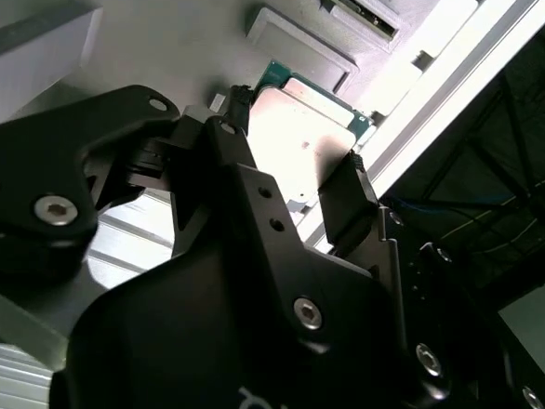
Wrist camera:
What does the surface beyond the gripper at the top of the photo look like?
It is a plain grey surface with a bright white strip along its right side.
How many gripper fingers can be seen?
Two fingers.
Which is at a greater distance from the camera, the point at (499, 334) or the point at (250, 232)?
point at (499, 334)
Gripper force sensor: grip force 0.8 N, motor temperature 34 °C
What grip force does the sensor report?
The sensor reports a grip force of 0.8 N.
Are the camera and the point at (290, 186) less than 30 cm apart? Answer yes or no.
yes
So how far away from us is the spot at (309, 136) in this picture? (in centimeters) Digits only.
14.6
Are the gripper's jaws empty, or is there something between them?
There is a flat, shiny piece between the jaws.
